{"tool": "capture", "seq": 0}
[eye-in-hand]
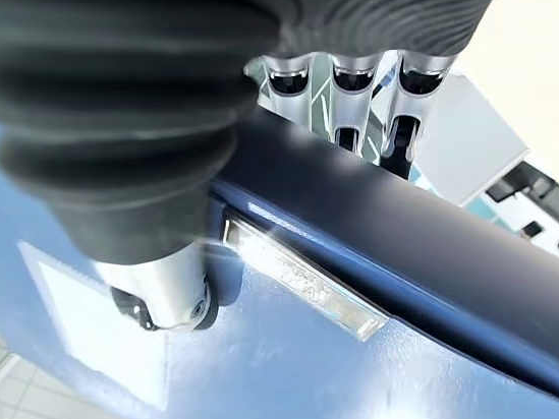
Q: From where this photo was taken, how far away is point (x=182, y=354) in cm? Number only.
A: 13.9
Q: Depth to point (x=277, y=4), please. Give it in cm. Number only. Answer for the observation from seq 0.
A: 6.1
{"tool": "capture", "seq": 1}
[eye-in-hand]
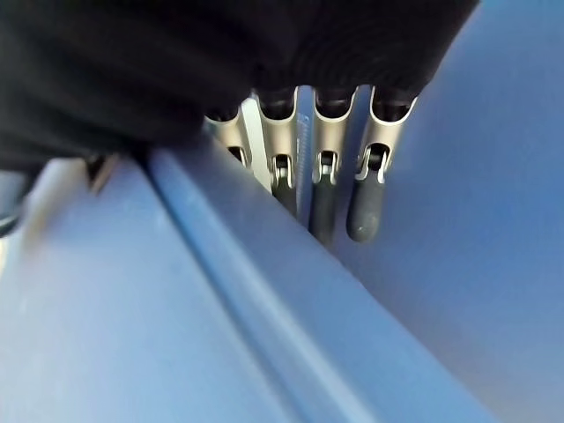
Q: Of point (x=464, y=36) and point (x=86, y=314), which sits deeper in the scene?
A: point (x=464, y=36)
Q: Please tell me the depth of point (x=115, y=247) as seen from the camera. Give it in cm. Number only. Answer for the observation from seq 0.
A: 8.0
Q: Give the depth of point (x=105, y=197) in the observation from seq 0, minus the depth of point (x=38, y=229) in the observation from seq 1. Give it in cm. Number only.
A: -4.0
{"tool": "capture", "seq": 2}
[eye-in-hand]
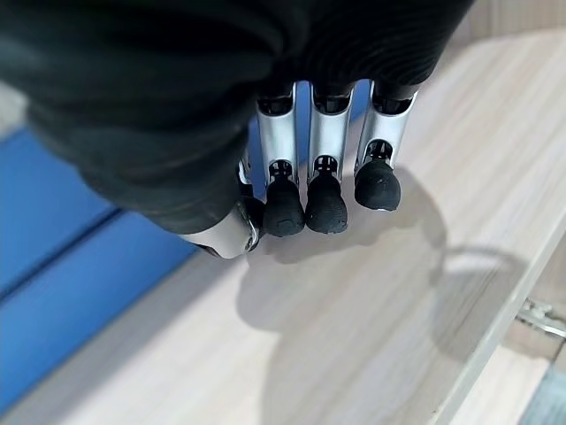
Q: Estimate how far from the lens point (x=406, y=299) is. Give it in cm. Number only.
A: 11.7
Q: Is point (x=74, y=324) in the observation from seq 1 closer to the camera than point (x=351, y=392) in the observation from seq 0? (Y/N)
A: Y
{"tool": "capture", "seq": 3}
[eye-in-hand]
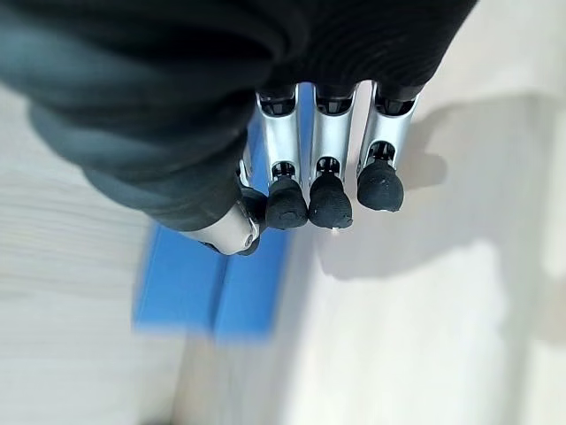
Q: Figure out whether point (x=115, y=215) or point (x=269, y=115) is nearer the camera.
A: point (x=269, y=115)
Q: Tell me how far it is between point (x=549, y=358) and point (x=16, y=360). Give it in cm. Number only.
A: 41.5
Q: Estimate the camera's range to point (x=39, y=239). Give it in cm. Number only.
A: 28.1
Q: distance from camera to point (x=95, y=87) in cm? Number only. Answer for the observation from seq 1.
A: 4.6
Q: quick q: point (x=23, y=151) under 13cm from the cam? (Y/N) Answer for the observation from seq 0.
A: Y
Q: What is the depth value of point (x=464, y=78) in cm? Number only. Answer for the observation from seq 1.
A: 12.0
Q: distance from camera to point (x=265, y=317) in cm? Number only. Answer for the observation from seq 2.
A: 12.8
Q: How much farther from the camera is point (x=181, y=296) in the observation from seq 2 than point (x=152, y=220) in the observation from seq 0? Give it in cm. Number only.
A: 7.3
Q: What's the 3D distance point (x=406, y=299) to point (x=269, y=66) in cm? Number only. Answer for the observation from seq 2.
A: 10.4
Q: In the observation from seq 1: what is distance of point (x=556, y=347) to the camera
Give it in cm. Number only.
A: 11.6
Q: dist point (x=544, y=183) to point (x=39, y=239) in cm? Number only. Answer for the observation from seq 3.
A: 38.8
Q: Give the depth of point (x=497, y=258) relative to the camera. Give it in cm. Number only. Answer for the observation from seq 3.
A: 11.9
